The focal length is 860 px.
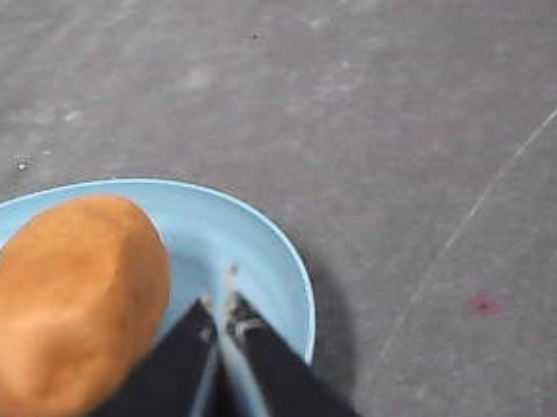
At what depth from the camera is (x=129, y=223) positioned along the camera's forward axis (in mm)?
301

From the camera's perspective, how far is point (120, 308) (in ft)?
0.904

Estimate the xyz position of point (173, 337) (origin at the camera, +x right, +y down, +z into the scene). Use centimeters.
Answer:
(-1.4, 1.7, 11.3)

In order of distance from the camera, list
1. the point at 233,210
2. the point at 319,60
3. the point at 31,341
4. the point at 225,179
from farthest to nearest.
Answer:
the point at 319,60, the point at 225,179, the point at 233,210, the point at 31,341

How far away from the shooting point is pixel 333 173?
15.44 inches

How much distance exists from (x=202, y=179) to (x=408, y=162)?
0.096 metres

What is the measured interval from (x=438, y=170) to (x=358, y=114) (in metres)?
0.066

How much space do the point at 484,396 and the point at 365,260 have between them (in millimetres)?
78

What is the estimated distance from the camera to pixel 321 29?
519 millimetres

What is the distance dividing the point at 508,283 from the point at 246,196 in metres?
0.125

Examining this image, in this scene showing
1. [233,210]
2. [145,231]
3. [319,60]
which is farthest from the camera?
[319,60]

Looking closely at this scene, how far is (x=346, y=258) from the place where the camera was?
0.344m

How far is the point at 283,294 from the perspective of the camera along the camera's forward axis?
30.8 cm

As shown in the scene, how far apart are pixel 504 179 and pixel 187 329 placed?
10.75 inches

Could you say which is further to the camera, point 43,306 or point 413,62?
point 413,62

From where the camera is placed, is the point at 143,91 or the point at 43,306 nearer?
the point at 43,306

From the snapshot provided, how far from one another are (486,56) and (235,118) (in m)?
0.134

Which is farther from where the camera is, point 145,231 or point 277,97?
point 277,97

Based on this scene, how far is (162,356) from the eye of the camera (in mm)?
108

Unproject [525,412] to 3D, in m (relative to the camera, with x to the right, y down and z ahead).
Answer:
(0.074, 0.061, 0.272)

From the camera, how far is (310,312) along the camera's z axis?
286 millimetres

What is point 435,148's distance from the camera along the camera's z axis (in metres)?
0.393

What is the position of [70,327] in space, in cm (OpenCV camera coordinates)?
(-6.3, 3.6, 26.1)
